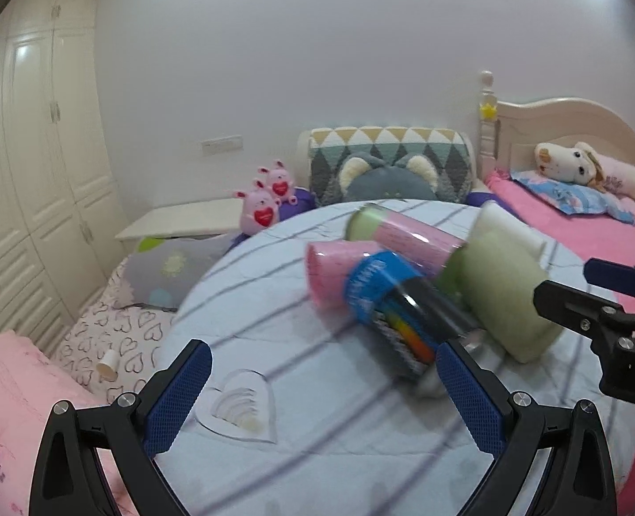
Q1. I need to know which of the pink-and-green can at (x=399, y=233) and the white bedside table at (x=187, y=220) is farther from the camera.
A1. The white bedside table.

Q2. I need to know which of the pink cup at (x=333, y=273) and the spot at pixel (x=336, y=101) is farther from the camera.
A2. The spot at pixel (x=336, y=101).

Q3. I need to know which of the spot at pixel (x=473, y=274) and the spot at pixel (x=405, y=392) is farther from the camera.
A3. The spot at pixel (x=473, y=274).

Q4. I need to know which of the spot at pixel (x=294, y=278) and the spot at pixel (x=291, y=53) is farther from the camera.
A4. The spot at pixel (x=291, y=53).

